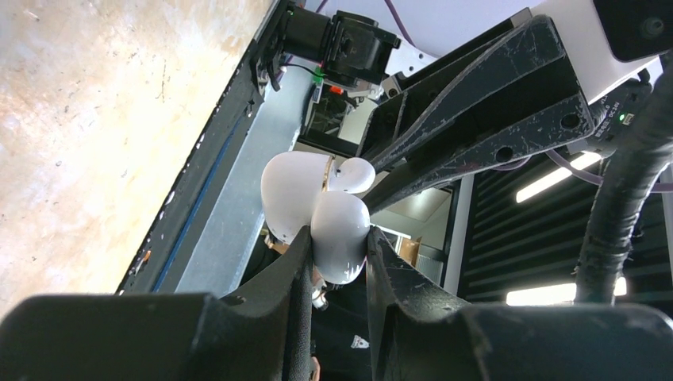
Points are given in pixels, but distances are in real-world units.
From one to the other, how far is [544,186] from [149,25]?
390.0cm

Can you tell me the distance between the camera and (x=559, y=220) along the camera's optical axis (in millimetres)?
3105

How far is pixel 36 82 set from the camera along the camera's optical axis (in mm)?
147

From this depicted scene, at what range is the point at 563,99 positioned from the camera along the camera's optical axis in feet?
0.531

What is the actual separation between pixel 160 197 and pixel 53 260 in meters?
0.112

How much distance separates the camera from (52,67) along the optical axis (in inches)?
5.99

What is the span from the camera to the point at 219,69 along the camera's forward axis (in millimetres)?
333

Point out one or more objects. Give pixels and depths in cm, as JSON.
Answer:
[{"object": "open charging case", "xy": [290, 186], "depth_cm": 13.3}]

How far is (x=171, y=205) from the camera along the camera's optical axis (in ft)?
1.065

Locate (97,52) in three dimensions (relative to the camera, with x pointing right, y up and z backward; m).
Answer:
(-0.126, 0.071, -0.175)

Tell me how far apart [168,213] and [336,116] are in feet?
19.582

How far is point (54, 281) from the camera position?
0.652 ft

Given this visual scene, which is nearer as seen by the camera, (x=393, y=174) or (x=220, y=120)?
(x=393, y=174)

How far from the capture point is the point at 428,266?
431.8 centimetres

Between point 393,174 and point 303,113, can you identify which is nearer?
point 393,174

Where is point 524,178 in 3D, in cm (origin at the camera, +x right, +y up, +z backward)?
(208.4, 14.2, -390.5)

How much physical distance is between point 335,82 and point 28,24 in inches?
14.10

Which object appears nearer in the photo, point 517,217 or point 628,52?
point 628,52
